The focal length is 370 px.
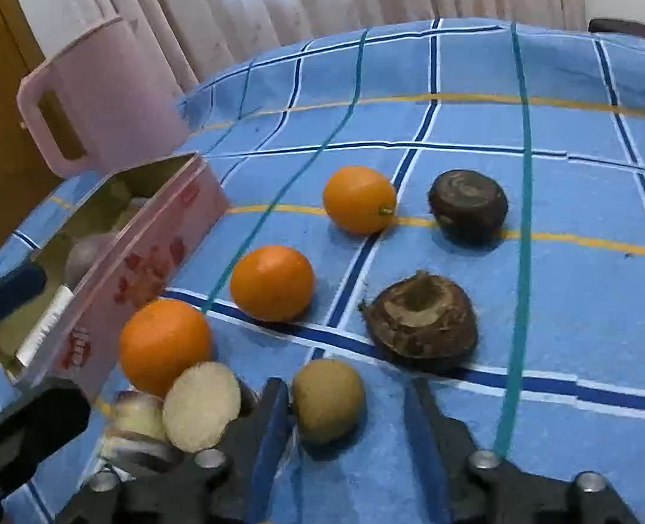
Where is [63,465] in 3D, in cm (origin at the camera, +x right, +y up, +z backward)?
(-14.8, -10.9, -14.4)

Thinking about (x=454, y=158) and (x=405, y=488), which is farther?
(x=454, y=158)

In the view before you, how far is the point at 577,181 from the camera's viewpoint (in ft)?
0.558

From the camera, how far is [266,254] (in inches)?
6.21

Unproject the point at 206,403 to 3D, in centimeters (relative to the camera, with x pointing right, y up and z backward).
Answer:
(-3.9, -4.6, -11.2)

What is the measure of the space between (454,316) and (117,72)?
0.458m

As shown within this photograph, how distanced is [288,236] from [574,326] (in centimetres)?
15.6

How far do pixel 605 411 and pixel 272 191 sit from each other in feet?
0.773

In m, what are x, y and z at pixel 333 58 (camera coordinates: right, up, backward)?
(0.009, 0.216, -0.347)

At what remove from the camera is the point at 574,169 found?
17.7 centimetres

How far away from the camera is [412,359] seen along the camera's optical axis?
0.120 meters

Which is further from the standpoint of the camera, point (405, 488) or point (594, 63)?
point (594, 63)

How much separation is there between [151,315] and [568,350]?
0.565 ft

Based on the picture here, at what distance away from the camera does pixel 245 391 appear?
11.9cm

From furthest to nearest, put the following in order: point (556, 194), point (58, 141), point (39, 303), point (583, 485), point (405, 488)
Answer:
1. point (58, 141)
2. point (39, 303)
3. point (556, 194)
4. point (405, 488)
5. point (583, 485)

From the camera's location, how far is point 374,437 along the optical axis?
11.5cm

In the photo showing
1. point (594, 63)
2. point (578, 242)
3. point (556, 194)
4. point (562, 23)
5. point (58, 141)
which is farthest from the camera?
point (562, 23)

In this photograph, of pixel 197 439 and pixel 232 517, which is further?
pixel 197 439

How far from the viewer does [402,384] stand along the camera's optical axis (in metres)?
0.126

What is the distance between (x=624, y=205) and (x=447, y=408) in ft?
0.485

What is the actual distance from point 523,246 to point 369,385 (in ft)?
0.313

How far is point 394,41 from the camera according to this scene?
31.1cm

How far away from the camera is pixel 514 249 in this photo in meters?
0.153
